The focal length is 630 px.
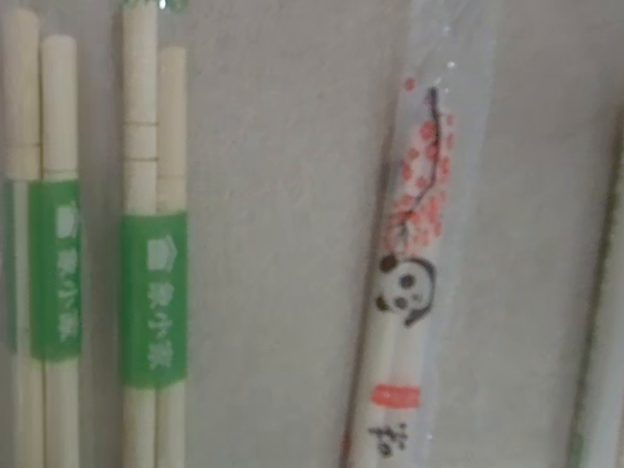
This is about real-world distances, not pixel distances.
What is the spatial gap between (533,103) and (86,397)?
0.298 ft

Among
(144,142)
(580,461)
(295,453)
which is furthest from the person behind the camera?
(580,461)

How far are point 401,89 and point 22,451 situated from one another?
84mm

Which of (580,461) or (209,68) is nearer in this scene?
(209,68)

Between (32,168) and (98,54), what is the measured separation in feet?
0.064

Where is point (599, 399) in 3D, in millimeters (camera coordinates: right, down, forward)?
(50, 29, 144)

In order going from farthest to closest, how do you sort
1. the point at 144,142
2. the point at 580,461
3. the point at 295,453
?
the point at 580,461
the point at 295,453
the point at 144,142

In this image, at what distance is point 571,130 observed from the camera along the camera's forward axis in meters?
0.133

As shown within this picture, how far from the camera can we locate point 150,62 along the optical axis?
9.7 cm

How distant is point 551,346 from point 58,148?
0.321 ft

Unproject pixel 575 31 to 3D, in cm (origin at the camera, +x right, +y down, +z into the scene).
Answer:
(4.2, -3.3, 13.0)

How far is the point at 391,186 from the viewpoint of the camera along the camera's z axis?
11.8 cm

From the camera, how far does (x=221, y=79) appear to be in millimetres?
103

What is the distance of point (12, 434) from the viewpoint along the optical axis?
0.091m

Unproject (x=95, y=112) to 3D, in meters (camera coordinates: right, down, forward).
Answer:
(-0.033, -0.018, 0.094)

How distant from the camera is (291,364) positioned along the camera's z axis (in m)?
0.116

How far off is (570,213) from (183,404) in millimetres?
77

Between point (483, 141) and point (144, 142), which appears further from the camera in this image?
point (483, 141)

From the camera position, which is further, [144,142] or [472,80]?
[472,80]

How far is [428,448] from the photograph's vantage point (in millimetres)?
130

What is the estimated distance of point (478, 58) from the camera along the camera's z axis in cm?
12.3

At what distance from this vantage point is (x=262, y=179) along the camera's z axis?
0.108 metres
